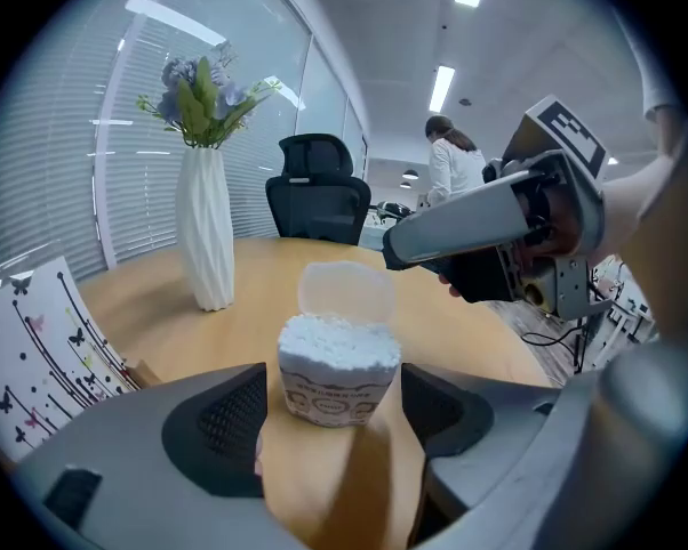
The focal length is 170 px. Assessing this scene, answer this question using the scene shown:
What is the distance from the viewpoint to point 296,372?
8.4cm

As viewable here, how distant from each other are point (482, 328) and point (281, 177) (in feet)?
2.684

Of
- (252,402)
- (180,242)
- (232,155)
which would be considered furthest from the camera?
(232,155)

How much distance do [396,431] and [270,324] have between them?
176mm

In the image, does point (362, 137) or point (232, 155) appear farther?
point (362, 137)

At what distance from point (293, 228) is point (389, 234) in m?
0.751

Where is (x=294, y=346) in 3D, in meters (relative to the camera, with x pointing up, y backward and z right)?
(-0.037, -0.084, -0.026)

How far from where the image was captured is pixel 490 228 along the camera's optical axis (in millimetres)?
67

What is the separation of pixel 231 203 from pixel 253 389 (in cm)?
91.9

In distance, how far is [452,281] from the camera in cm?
13.2

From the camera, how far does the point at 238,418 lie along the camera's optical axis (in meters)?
0.050

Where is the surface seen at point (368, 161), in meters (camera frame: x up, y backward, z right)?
(2.776, -3.777, 0.607)

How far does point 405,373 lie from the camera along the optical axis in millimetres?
84

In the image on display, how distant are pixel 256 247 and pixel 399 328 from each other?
0.524m

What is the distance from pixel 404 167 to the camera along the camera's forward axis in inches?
148.09

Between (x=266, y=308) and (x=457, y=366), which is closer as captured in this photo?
(x=457, y=366)

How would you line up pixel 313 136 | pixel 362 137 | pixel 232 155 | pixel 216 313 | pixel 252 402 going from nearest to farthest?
pixel 252 402 < pixel 216 313 < pixel 313 136 < pixel 232 155 < pixel 362 137

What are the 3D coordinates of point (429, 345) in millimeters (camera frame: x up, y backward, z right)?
(-90, -200, 110)

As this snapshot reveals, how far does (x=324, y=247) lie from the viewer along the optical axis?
629 millimetres

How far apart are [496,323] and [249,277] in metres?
0.486

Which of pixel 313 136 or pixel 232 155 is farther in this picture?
pixel 232 155

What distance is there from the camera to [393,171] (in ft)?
12.732

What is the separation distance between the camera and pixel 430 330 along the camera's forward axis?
0.751 feet
